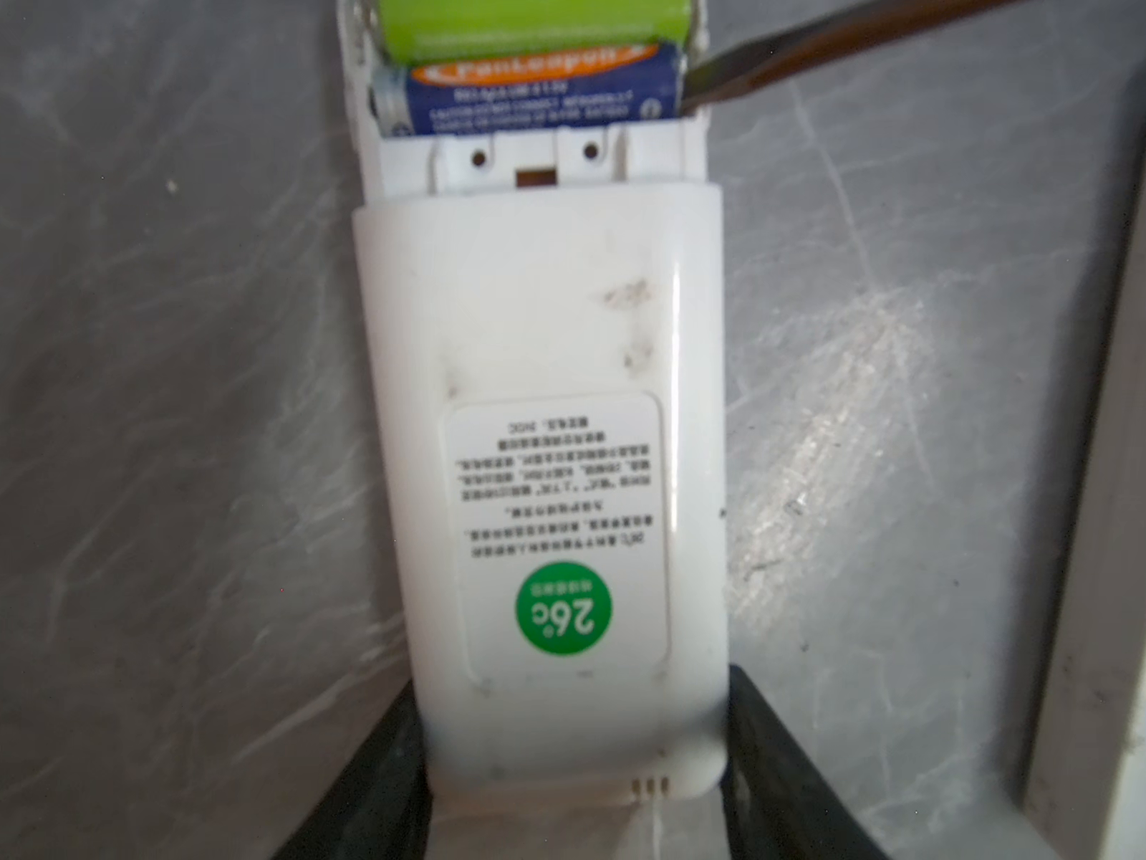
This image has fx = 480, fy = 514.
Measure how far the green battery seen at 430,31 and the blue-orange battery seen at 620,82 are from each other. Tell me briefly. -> Best guess: 1 inch.
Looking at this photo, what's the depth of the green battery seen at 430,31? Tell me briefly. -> 3 inches, roughly.
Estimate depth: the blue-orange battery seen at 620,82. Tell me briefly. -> Roughly 3 inches.
